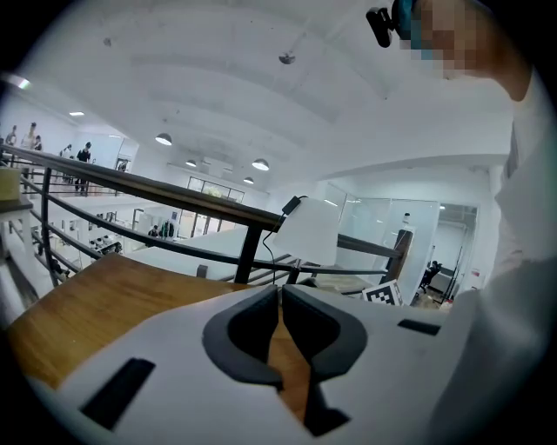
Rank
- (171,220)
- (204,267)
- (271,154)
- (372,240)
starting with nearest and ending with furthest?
(204,267)
(372,240)
(271,154)
(171,220)

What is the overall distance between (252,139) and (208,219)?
4.703m

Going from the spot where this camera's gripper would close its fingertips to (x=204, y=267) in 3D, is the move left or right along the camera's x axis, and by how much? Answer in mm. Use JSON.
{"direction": "left", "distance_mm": 1161}

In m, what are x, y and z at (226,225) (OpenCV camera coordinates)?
(-2.917, 0.177, 6.983)

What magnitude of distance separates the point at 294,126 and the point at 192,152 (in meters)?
4.979

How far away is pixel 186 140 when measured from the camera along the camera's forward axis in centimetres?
459.4

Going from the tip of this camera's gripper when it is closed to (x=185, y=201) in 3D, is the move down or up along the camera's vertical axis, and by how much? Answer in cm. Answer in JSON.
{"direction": "up", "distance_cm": 13.0}

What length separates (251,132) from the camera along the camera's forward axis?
3.812 meters

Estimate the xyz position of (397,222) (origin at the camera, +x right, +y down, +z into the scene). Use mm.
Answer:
(2983, -7, 2674)

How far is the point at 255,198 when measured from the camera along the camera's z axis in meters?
6.428

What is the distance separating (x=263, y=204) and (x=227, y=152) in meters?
2.962

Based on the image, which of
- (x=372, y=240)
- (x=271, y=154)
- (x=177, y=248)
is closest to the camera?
(x=177, y=248)

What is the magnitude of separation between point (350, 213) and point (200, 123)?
6.008 meters

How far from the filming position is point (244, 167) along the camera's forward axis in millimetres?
5904

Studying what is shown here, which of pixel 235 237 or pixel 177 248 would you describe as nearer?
pixel 177 248

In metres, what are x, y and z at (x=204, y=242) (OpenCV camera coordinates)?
(-1.146, 0.301, 1.830)

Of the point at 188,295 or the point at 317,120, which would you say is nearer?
the point at 188,295

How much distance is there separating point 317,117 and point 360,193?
2415 millimetres

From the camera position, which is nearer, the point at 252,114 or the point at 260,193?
the point at 252,114

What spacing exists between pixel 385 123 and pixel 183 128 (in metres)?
6.212

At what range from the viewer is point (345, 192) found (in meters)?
3.902

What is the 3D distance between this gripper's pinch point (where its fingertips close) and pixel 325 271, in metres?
0.726

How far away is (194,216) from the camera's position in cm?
621.2

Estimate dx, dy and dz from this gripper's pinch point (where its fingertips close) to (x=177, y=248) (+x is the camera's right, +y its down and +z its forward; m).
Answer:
(-0.416, 0.051, 0.338)

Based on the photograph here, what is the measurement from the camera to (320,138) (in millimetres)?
3052

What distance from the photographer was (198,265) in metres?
1.805

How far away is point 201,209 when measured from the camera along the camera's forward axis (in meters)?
0.444
